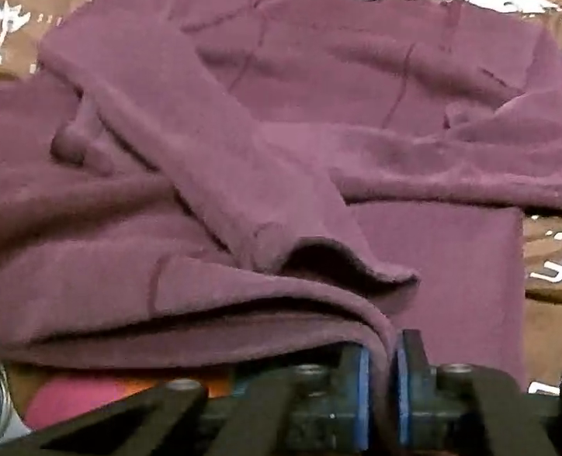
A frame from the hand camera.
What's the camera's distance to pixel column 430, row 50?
436 mm
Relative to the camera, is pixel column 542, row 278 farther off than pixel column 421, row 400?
yes
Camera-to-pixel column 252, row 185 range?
261 mm
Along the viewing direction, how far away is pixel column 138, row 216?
258 mm
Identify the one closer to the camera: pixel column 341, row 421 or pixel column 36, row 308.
pixel column 341, row 421
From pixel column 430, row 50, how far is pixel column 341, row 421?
400 mm
